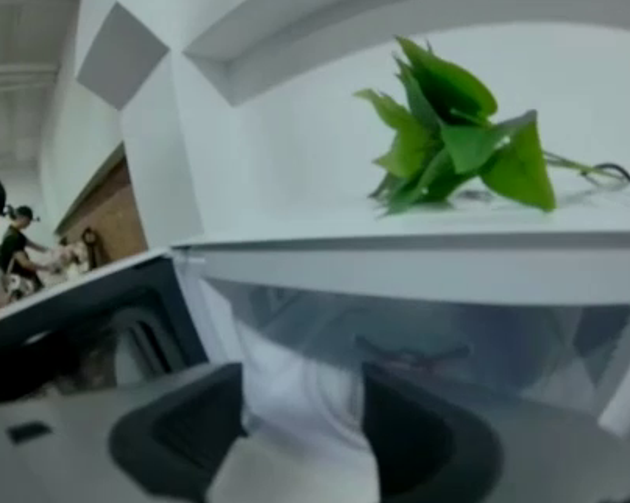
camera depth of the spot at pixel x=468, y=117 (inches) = 5.2
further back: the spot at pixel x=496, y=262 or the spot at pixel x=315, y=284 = spot at pixel x=315, y=284
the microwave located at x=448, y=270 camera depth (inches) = 3.4
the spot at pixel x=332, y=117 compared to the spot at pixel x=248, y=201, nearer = spot at pixel x=332, y=117
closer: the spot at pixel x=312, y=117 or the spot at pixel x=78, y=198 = spot at pixel x=312, y=117
